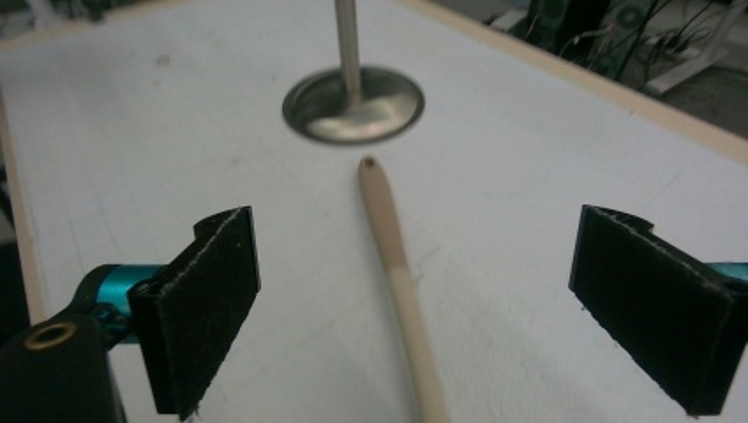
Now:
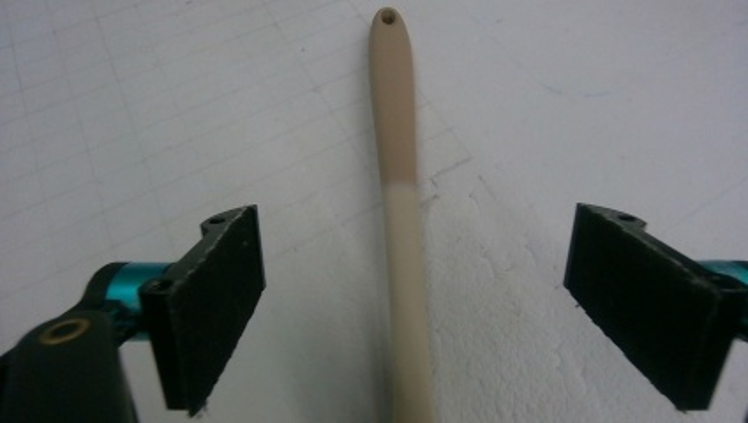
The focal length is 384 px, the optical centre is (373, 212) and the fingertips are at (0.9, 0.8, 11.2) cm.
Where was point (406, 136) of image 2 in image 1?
[395, 238]
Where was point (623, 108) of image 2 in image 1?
[534, 200]
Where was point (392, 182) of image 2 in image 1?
[392, 268]
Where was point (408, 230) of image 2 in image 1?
[407, 299]
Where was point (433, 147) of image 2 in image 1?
[413, 243]
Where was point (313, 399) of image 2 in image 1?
out of view
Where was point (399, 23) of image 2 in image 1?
[377, 165]
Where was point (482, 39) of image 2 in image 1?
[432, 169]
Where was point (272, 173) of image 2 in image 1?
[305, 275]
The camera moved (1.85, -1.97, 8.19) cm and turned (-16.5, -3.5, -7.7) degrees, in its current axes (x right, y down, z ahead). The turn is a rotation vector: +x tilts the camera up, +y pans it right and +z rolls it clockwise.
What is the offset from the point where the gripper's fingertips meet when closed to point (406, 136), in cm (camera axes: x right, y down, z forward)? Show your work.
In image 1: (395, 238)
Lens distortion: small
Corrected for the turn = (395, 238) rotated by (16.5, 3.5, 7.7) degrees = (423, 131)
Parallax in x = 423 − 406 = 17 px
Pixels from centre = 423 − 373 = 50 px
Depth = (focal length × move right − pixels from centre × move ahead) / parallax = (384 × 1.85 − 50 × 8.19) / 17 = (710.4 − 409.5) / 17 = 300.9 / 17 = 17.7 cm
Right of the camera = (x − centre x) × depth / focal length = (406 − 373) × 17.7 / 384 = 1.5 cm
Down from the camera = (y − centre y) × depth / focal length = (136 − 212) × 17.7 / 384 = -3.5 cm
From the fingertips = (right, down, depth) − fingertips = (1.5, -3.5, 17.7) − (0.9, 0.8, 11.2) = (0.6, -4.3, 6.5) cm
Would the fingertips close on that exact spot? no
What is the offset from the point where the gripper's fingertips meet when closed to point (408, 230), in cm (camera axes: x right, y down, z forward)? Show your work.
In image 1: (407, 299)
Lens distortion: small
Corrected for the turn = (407, 299) rotated by (16.5, 3.5, 7.7) degrees = (425, 193)
Parallax in y = 193 − 230 = -37 px
Pixels from centre = 193 − 212 = -19 px
Depth = (focal length × move down − pixels from centre × move ahead) / parallax = (384 × (-1.97) − (-19) × 8.19) / (-37) = (-756.48 − (-155.61)) / (-37) = -600.87 / (-37) = 16.2 cm
Right of the camera = (x − centre x) × depth / focal length = (408 − 373) × 16.2 / 384 = 1.5 cm
Down from the camera = (y − centre y) × depth / focal length = (230 − 212) × 16.2 / 384 = 0.8 cm
From the fingertips = (right, down, depth) − fingertips = (1.5, 0.8, 16.2) − (0.9, 0.8, 11.2) = (0.6, 0.0, 5.0) cm
Would the fingertips close on that exact spot? no
